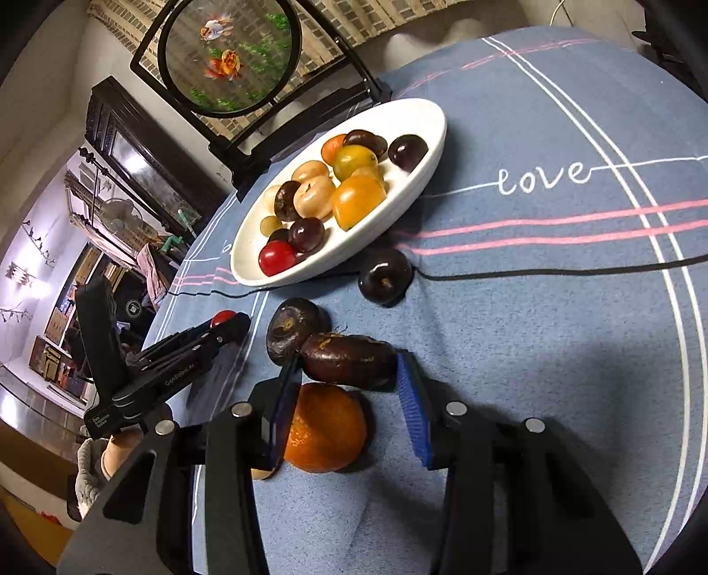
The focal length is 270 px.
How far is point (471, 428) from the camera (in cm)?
6.4
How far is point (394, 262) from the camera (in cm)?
14.6
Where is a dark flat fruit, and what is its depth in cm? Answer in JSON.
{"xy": [350, 361], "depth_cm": 11.8}
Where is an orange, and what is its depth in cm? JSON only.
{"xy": [325, 427], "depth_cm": 10.6}
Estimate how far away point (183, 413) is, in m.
0.230
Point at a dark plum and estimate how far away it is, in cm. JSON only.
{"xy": [384, 277], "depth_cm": 14.8}
